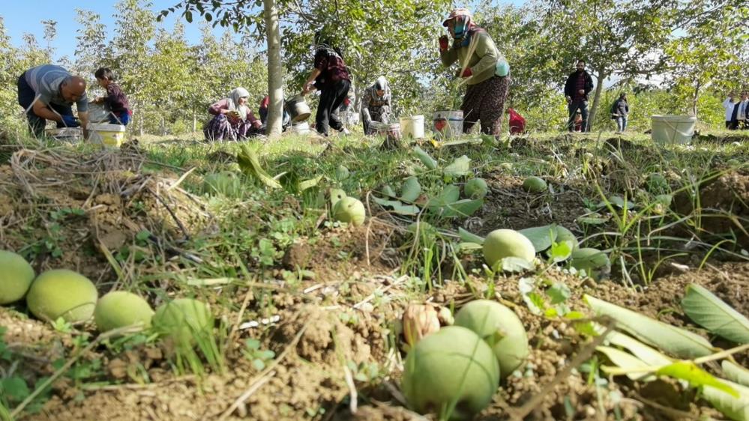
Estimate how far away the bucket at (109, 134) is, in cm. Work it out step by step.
Edges: (88, 132), (124, 137)
Real span ≈ 36.6 cm
Span in pixels = √((124 − 88)² + (137 − 132)²) = 36 px
Focal length ≈ 460 px
Distance from the camera = focal length × real span ÷ span in pixels = 460 × 36.6 ÷ 36 = 467.7 cm
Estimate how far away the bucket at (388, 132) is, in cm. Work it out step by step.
Edges: (375, 130), (400, 131)
Real span ≈ 29.0 cm
Span in pixels = √((400 − 375)² + (131 − 130)²) = 25 px
Distance from the camera = focal length × real span ÷ span in pixels = 460 × 29.0 ÷ 25 = 533.6 cm
